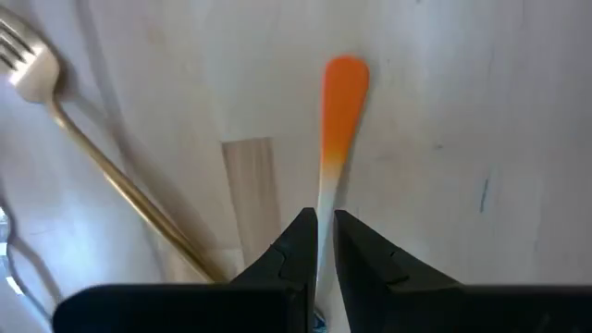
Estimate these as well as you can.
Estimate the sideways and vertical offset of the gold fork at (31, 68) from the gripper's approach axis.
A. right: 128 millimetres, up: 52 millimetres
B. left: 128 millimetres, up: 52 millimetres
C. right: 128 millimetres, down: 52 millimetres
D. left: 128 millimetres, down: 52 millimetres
B
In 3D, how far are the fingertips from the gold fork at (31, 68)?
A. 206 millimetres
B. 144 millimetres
B
